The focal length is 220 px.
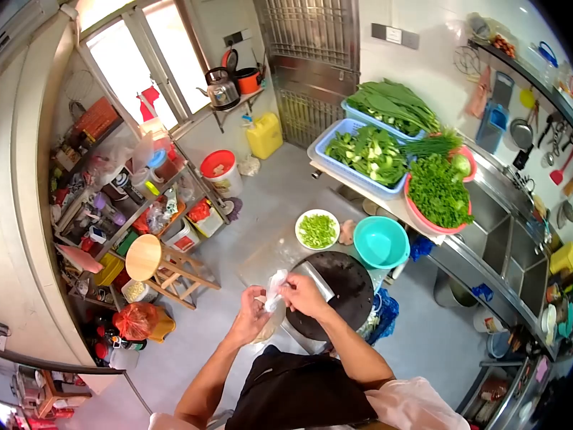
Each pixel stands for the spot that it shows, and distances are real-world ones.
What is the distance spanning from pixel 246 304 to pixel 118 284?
1693 millimetres

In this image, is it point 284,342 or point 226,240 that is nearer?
point 284,342

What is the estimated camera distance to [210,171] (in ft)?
6.013

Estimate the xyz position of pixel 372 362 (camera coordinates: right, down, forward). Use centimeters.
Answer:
(18.9, 31.0, 36.4)

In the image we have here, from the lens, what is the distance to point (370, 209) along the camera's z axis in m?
1.774

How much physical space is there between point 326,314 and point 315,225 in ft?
1.673

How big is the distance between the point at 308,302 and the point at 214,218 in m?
1.328

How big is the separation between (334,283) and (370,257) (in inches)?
7.18

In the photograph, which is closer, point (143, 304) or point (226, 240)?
point (143, 304)

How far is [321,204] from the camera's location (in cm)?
109.5

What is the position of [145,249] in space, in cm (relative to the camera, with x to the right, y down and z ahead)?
(-77.0, 18.9, 101.5)

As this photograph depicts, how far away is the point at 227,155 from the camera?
176.8cm

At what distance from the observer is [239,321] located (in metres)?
0.453

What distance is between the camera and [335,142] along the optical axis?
97.3 cm

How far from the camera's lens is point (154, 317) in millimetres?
1235

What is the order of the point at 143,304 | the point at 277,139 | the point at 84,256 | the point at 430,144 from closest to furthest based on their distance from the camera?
the point at 430,144
the point at 84,256
the point at 143,304
the point at 277,139

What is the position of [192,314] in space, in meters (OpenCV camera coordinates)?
(-0.706, 0.758, 1.440)

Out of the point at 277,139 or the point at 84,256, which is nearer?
the point at 84,256

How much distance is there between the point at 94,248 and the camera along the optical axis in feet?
3.410

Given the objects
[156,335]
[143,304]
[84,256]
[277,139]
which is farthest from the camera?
[277,139]

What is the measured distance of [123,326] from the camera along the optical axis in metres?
1.124

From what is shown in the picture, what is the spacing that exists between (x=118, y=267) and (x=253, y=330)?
1636mm

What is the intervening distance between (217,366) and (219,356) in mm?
27
